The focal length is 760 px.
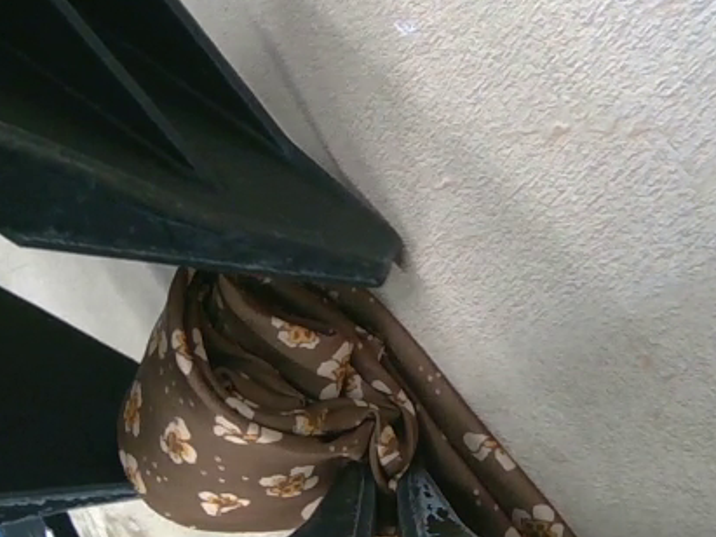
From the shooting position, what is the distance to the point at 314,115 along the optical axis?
153 millimetres

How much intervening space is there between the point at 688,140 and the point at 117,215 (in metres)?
0.079

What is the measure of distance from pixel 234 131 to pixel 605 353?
0.245 feet

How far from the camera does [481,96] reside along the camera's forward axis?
0.405 feet

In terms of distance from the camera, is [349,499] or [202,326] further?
[202,326]

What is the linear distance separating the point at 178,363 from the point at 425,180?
2.13 inches

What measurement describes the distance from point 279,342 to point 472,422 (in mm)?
38

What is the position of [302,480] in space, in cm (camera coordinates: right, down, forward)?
(-1.0, 3.8, 13.6)

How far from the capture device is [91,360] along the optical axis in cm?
17.6

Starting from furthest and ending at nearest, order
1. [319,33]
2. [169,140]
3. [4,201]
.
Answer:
[319,33], [169,140], [4,201]

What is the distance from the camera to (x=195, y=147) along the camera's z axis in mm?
128

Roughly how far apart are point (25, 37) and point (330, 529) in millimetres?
87

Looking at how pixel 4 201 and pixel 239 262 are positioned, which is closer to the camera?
pixel 4 201

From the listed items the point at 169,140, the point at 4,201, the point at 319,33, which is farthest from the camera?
the point at 319,33

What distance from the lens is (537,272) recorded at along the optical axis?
123 millimetres

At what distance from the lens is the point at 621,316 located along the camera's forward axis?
114mm

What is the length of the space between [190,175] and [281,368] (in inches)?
1.52

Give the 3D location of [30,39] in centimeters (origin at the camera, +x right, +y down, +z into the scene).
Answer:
(-5.0, -3.5, 12.0)

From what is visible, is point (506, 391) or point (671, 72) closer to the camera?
point (671, 72)

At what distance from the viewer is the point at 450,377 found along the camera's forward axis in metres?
0.142

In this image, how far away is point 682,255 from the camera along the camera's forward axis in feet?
0.345

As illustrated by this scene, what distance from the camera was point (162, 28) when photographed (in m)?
0.135

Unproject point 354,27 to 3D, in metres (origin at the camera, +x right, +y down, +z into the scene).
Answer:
(0.000, -0.044, 0.140)
